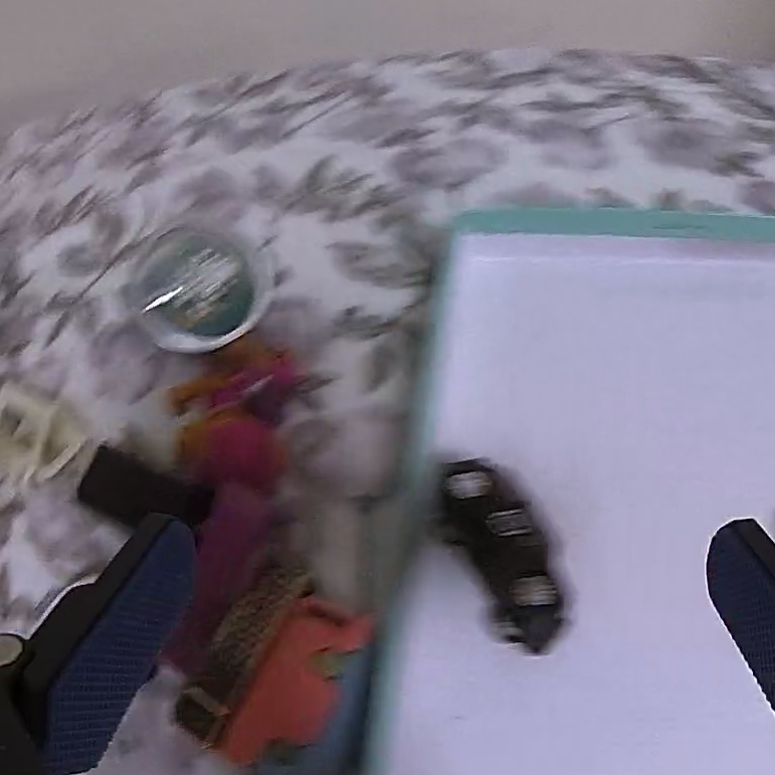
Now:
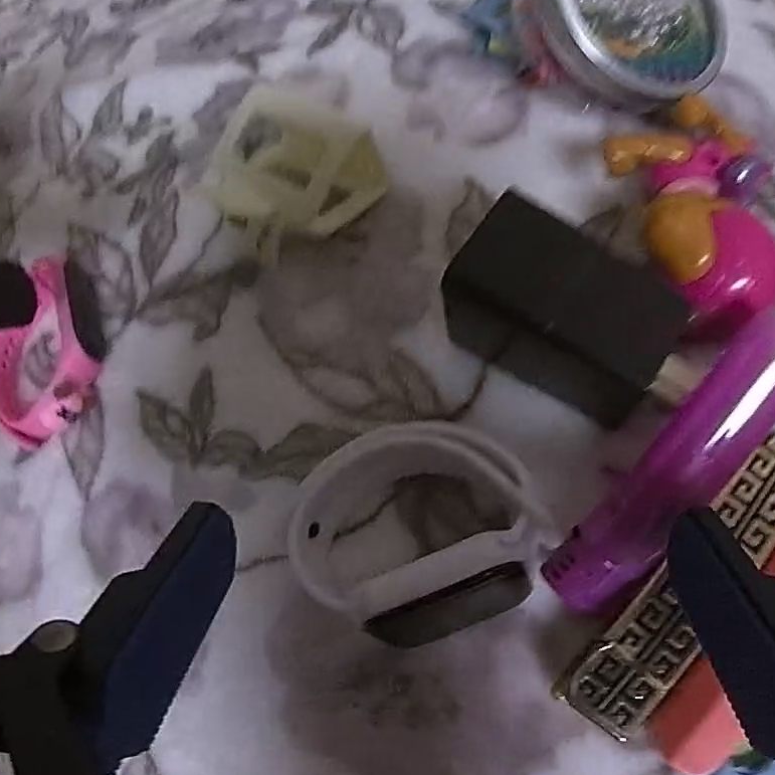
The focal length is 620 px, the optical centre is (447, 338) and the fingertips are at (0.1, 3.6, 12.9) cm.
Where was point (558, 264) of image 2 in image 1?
[127, 482]
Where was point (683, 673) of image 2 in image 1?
[230, 701]
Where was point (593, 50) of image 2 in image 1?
[167, 329]
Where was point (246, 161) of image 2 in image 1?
[11, 434]
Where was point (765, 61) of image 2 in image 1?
[327, 277]
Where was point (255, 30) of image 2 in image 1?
[17, 328]
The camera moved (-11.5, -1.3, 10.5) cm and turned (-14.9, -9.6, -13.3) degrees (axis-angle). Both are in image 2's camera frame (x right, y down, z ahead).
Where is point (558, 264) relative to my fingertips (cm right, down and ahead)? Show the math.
In image 1: (127, 482)
Lens distortion: too large to triangulate
Estimated depth ≈ 13.1 cm
Right of the camera = (x - centre x) · depth / focal length = (558 - 447) · 13.1 / 620 = 2.3 cm
Down from the camera = (y - centre y) · depth / focal length = (264 - 338) · 13.1 / 620 = -1.6 cm
From the fingertips = (right, down, depth) - fingertips = (2.3, -1.6, 13.1) - (0.1, 3.6, 12.9) = (2.2, -5.2, 0.2) cm
Between the fingers? no
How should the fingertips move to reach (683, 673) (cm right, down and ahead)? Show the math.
In image 1: (230, 701)
Lens distortion: too large to triangulate
Estimated depth ≈ 11.3 cm
Right of the camera ≈ 5.1 cm
Down from the camera ≈ 7.3 cm
From the fingertips = (right, down, depth) - fingertips = (5.1, 7.3, 11.3) - (0.1, 3.6, 12.9) = (5.0, 3.7, -1.6) cm
Between the fingers? no
